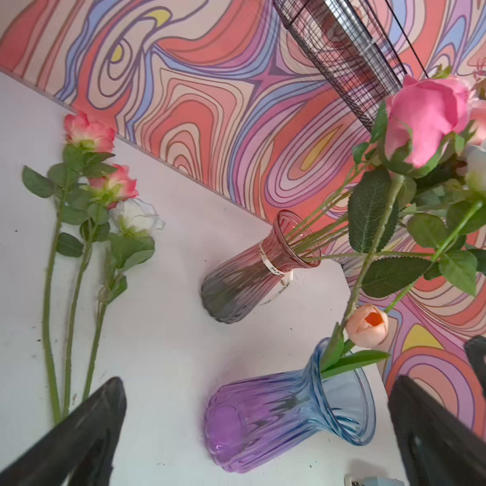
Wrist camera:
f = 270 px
Relative to the gripper in the camera image, which side does the green stem at pixel (478, 205) occupy, right or left? right
In which direction, leftward or rightward from the camera, would a sideways sweep of the flower stem at pixel (89, 240) bring it into contact with the green stem at pixel (478, 205)? rightward
Does reaching the flower stem at pixel (89, 240) with the camera take a longer move than reaching the green stem at pixel (478, 205)? yes
